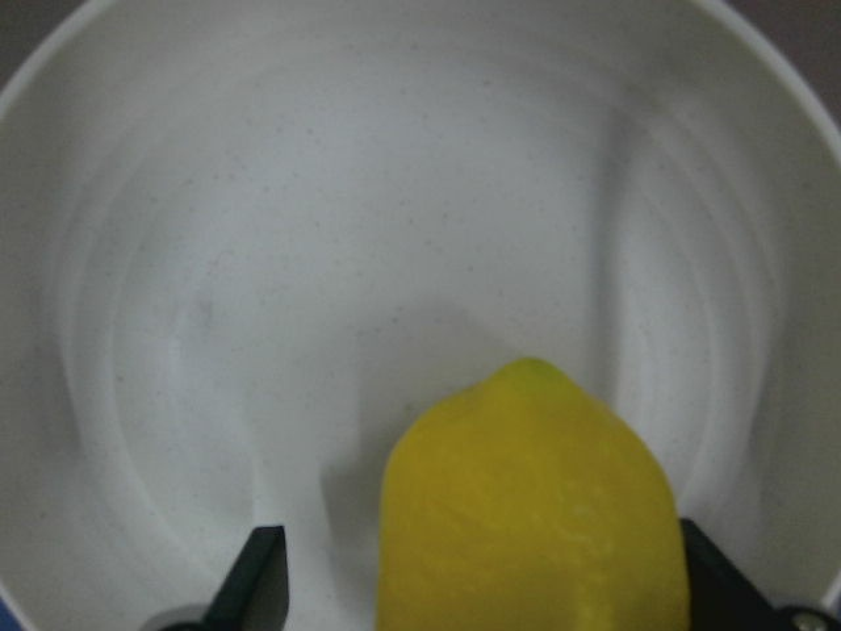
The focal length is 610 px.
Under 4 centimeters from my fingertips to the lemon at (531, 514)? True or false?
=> false
